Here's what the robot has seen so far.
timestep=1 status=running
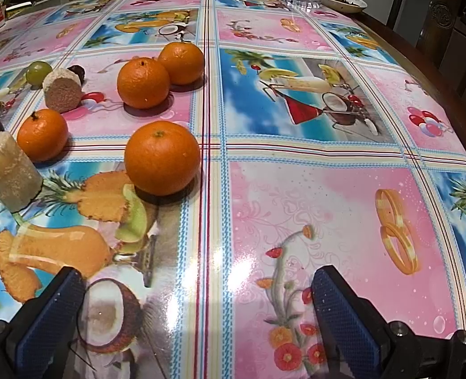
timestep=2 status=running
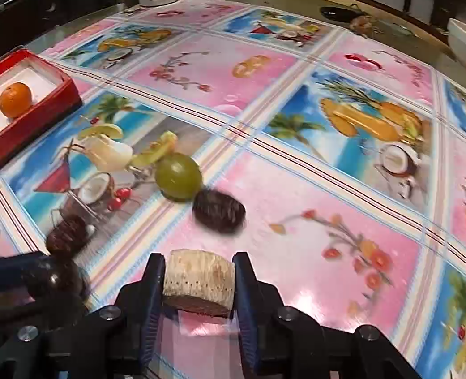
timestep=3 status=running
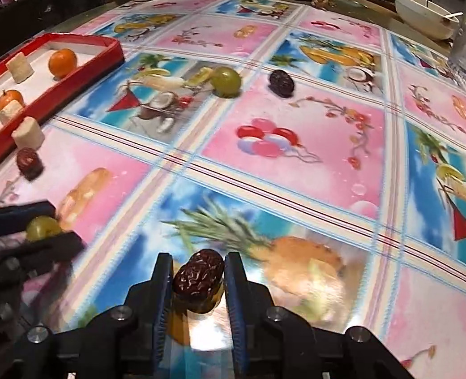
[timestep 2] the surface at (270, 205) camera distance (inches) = 6.0
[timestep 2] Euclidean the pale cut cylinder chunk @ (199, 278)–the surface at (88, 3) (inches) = 25.9
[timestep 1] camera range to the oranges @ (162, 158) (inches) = 4.5
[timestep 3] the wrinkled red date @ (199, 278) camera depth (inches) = 4.3
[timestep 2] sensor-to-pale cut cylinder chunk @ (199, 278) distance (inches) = 3.8
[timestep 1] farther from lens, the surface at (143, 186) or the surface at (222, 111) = surface at (222, 111)
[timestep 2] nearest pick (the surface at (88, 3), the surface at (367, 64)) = surface at (367, 64)
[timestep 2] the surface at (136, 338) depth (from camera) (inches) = 2.6
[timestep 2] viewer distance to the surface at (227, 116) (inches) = 7.8
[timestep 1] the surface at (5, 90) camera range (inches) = 7.4
